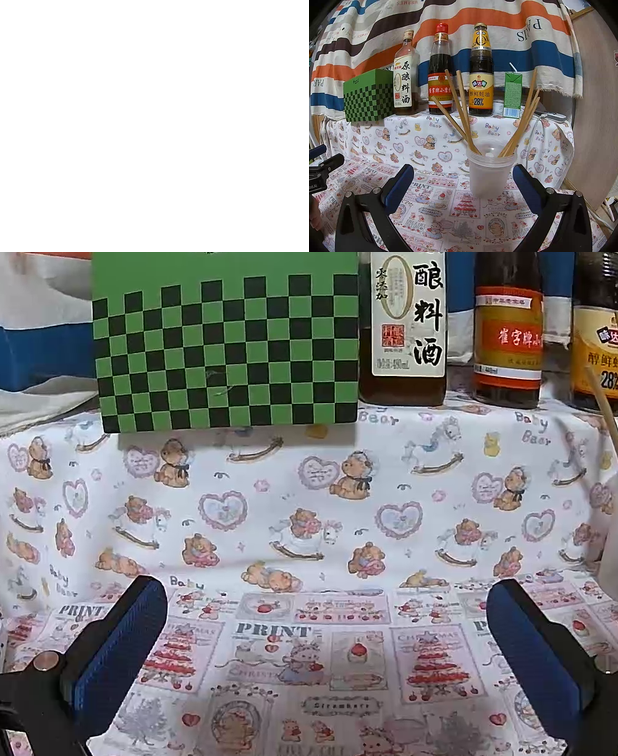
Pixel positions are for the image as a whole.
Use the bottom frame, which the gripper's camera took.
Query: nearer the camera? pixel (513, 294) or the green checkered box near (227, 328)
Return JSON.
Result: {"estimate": "green checkered box near (227, 328)"}
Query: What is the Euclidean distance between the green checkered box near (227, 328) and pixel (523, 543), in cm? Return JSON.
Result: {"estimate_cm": 29.1}
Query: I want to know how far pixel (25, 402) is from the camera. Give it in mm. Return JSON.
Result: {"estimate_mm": 267}
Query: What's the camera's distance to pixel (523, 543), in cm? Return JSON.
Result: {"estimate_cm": 29.5}
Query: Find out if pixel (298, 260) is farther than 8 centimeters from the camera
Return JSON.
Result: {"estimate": true}
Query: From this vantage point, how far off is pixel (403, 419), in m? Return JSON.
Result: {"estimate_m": 0.252}
